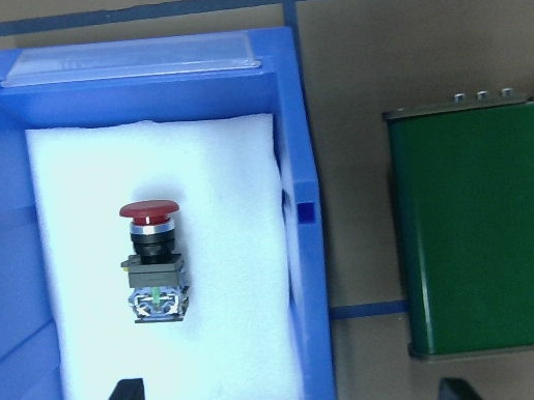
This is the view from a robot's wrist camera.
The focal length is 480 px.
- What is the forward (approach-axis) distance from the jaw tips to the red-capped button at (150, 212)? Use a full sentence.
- Along where the gripper points, the separation between its tips and the red-capped button at (150, 212) is 146 mm.
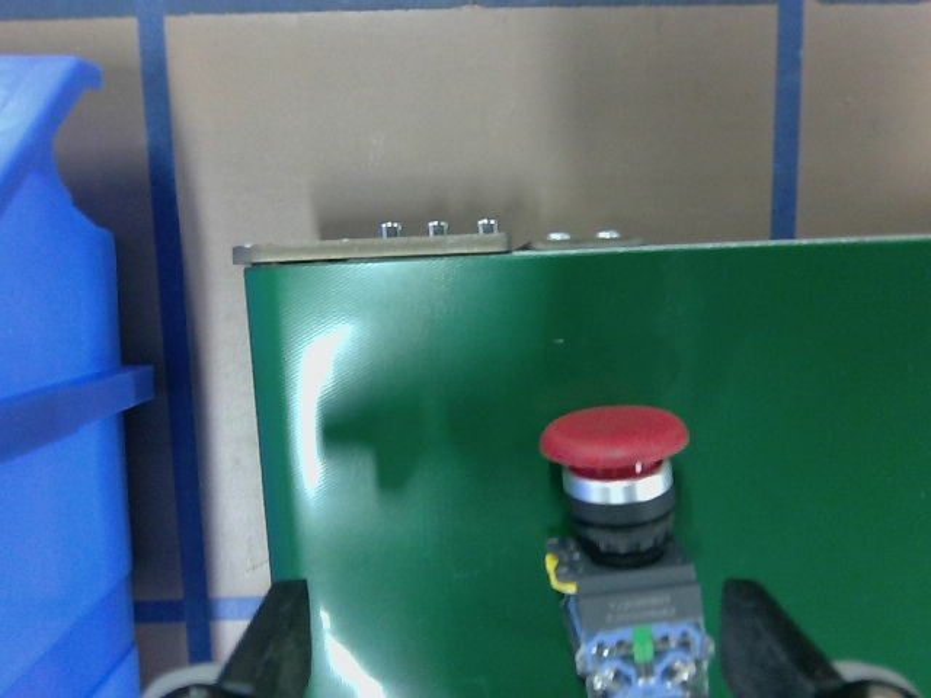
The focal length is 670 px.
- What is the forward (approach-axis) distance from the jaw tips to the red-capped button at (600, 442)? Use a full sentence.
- Along where the gripper points, the separation between its tips and the red-capped button at (600, 442) is 37 mm.
